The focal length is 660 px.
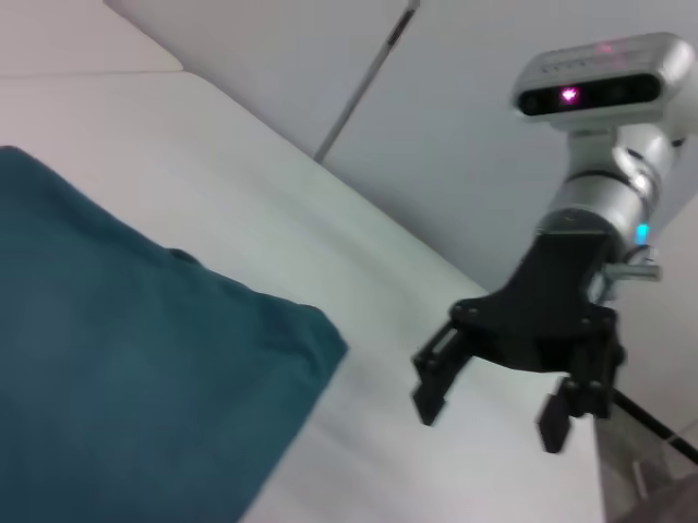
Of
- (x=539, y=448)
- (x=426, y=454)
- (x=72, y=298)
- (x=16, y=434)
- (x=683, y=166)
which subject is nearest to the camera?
(x=16, y=434)

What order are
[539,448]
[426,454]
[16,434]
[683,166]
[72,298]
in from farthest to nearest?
[683,166] > [539,448] > [426,454] > [72,298] > [16,434]

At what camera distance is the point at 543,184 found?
2.463 ft

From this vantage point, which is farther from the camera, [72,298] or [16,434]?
[72,298]

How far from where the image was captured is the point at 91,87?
60.5 cm

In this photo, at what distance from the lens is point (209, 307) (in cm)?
43.2

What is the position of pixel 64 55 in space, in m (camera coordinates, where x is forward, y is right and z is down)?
(0.626, -0.258, -0.198)

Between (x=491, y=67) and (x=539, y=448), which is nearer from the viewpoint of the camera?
(x=539, y=448)

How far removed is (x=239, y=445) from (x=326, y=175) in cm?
47.8

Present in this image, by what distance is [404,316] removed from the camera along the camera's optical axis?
0.603 metres

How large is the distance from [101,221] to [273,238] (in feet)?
0.541

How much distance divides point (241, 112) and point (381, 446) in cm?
48.9

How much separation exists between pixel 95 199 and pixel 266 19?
39.9cm

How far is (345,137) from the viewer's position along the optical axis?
0.796m

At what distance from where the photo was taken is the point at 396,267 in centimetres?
68.5

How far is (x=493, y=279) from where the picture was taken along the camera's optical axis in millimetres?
803

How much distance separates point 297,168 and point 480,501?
1.407 feet

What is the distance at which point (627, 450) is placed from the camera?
110.05 inches

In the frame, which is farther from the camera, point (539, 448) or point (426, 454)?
point (539, 448)

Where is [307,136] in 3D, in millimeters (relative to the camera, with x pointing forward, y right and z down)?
(807, -43, -158)

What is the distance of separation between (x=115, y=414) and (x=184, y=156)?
13.01 inches

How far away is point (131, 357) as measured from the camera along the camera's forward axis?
0.361 m

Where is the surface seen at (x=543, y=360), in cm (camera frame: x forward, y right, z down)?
(35.8, 10.8, 5.0)
